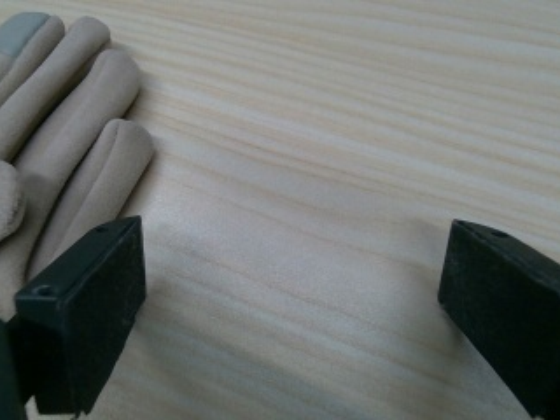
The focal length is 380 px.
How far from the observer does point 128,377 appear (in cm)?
9.4

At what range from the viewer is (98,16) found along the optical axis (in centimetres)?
15.7

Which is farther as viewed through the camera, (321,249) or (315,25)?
(315,25)

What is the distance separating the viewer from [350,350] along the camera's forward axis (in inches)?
3.98

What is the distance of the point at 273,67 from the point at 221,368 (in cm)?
11.0

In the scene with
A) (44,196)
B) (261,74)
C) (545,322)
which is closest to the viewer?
(545,322)

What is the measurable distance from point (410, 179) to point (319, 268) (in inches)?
1.75

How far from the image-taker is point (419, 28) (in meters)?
0.163

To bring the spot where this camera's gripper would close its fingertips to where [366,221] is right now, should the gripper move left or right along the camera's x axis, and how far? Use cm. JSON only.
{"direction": "right", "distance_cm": 2.5}

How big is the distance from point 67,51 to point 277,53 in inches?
3.03

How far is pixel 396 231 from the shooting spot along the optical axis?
0.388 ft

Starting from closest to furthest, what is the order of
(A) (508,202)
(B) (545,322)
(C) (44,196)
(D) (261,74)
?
(B) (545,322) → (C) (44,196) → (A) (508,202) → (D) (261,74)

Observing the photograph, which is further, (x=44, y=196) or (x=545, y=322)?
(x=44, y=196)

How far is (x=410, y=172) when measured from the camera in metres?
0.129

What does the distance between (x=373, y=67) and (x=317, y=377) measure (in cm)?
11.5

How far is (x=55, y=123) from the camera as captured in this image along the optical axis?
0.376 ft

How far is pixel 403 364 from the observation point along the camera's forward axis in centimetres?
10.0

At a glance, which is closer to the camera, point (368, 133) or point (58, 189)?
point (58, 189)

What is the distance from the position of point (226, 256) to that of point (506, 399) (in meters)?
0.081

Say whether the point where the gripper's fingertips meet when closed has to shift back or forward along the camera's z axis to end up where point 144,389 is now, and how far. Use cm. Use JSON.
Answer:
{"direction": "back", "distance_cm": 2.0}

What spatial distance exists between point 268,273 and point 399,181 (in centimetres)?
5.4

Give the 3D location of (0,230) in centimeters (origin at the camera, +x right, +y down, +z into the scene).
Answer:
(-6.8, 0.5, 8.8)

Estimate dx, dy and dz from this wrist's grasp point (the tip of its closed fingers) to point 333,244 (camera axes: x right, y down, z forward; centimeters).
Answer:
(1.5, 0.2, 0.2)

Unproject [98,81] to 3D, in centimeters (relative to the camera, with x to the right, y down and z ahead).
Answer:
(-6.1, -4.3, 12.3)

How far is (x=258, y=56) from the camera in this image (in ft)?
0.493

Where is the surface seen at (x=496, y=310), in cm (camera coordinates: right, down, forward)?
(4.2, 2.0, 7.7)

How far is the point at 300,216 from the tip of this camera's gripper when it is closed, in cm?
1.0
